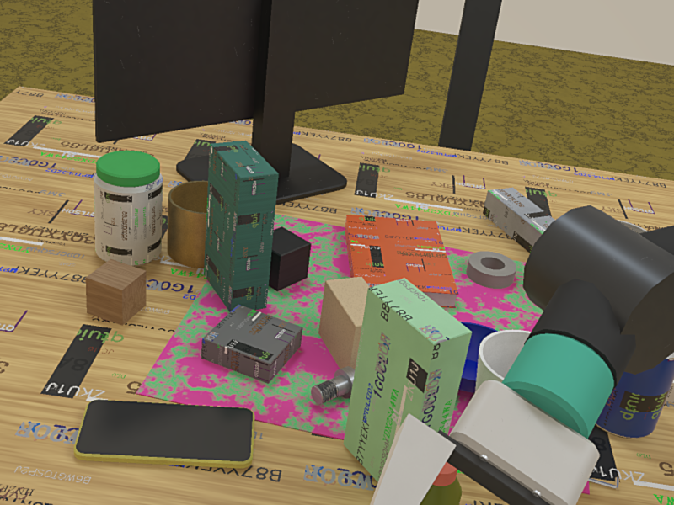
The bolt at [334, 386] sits 88.0 centimeters from the camera.
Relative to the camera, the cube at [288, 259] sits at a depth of 104.6 centimeters.
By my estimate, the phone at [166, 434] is 81.3 centimeters from the camera.
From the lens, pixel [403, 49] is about 137.4 centimeters away.
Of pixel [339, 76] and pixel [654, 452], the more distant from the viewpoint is pixel [339, 76].
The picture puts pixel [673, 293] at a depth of 54.0 centimeters.
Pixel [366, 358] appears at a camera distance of 77.6 centimeters.
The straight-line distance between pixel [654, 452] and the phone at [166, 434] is 48.4 centimeters.
